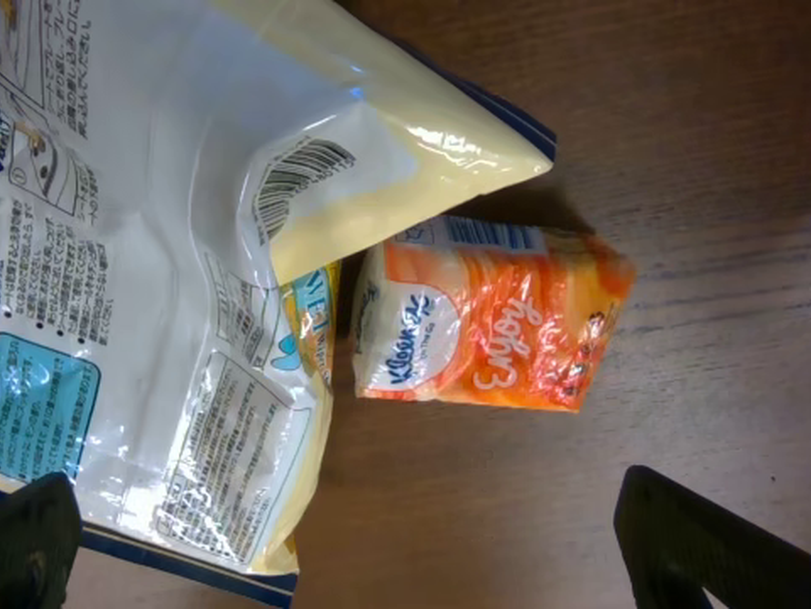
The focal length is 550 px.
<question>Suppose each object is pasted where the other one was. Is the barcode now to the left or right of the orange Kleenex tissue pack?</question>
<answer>right</answer>
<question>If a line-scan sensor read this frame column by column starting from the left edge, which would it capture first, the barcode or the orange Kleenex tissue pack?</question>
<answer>the barcode</answer>
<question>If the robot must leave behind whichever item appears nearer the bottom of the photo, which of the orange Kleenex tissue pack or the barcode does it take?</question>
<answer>the barcode</answer>
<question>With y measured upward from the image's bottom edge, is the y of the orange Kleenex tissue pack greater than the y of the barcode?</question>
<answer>no</answer>
